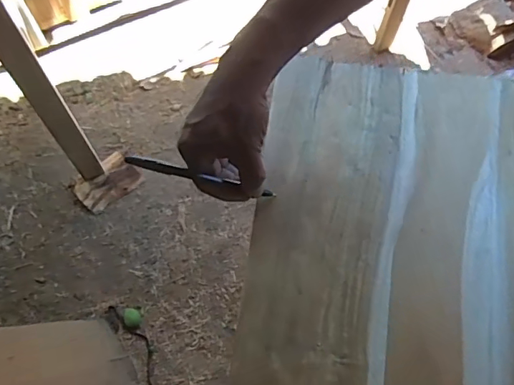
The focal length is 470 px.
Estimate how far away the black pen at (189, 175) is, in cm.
41.9
